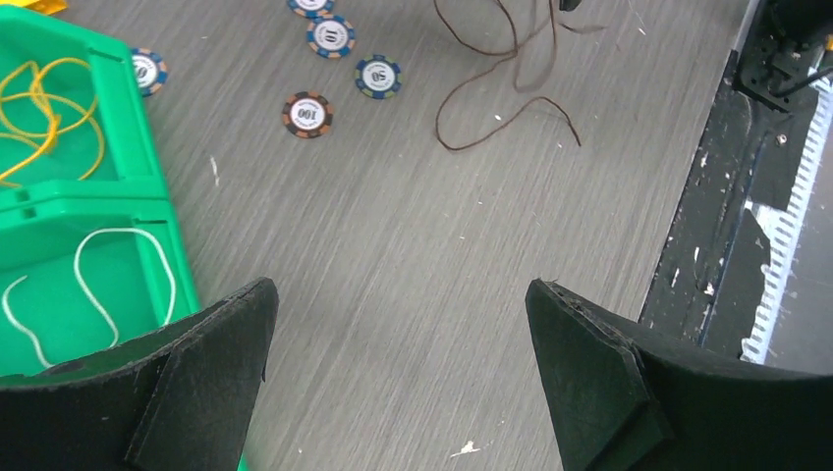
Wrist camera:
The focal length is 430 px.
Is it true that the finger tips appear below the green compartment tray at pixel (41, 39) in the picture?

Yes.

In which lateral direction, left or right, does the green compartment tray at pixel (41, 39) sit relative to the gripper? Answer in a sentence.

For alignment with the green compartment tray at pixel (41, 39), the direction of travel is left.

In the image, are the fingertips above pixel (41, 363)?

Yes.

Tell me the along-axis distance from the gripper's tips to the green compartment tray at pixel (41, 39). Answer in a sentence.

Along where the gripper points, the separation between its tips and the green compartment tray at pixel (41, 39) is 185 millimeters.

